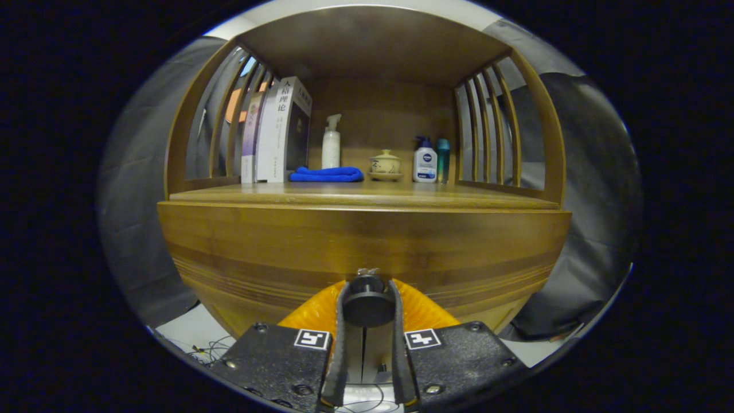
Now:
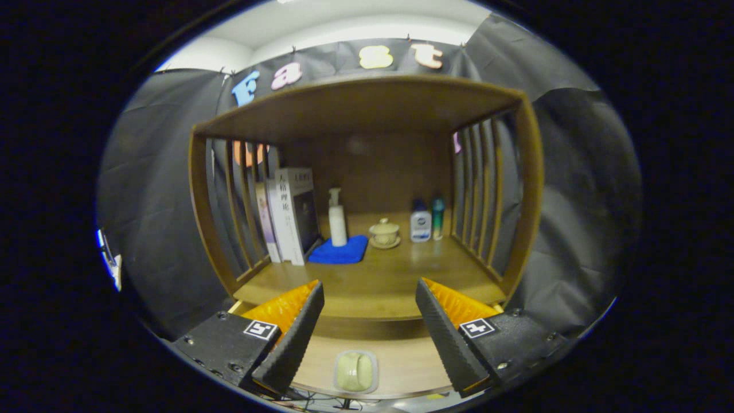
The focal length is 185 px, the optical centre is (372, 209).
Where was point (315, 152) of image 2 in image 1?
[320, 87]
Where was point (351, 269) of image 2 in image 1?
[346, 185]
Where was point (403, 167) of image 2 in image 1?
[408, 108]
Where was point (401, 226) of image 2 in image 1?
[404, 163]
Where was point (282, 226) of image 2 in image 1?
[269, 130]
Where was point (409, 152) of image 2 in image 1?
[415, 97]
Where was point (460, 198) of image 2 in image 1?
[467, 142]
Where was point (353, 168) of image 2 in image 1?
[357, 104]
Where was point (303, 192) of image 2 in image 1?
[301, 109]
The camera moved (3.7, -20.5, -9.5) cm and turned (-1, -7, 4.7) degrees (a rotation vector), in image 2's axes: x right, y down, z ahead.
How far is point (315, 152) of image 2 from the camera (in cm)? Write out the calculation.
Same point in image 1: (320, 87)
Lens distortion: too large to triangulate
Estimated depth ≈ 50.8 cm
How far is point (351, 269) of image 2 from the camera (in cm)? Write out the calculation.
Same point in image 1: (346, 185)
Lens distortion: too large to triangulate
Estimated depth ≈ 39.9 cm
